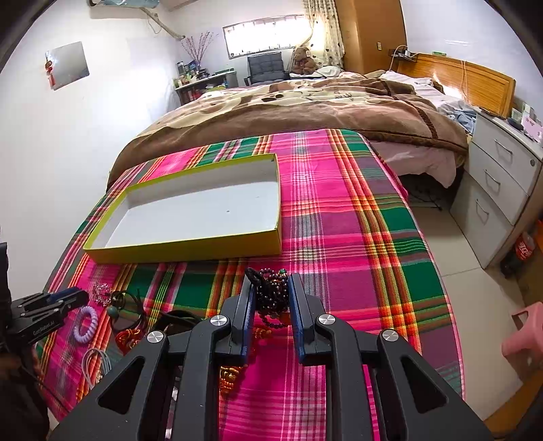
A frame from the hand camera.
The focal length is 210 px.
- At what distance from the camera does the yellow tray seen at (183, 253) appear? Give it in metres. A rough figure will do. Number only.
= 0.19
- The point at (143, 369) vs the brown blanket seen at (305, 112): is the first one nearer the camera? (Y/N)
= Y
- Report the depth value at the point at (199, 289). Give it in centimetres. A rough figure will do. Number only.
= 18
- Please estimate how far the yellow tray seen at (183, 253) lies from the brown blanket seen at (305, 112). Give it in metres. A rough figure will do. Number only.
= 0.74
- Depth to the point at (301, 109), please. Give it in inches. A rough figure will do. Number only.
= 29
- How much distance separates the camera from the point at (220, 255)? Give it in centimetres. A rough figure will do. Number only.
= 20
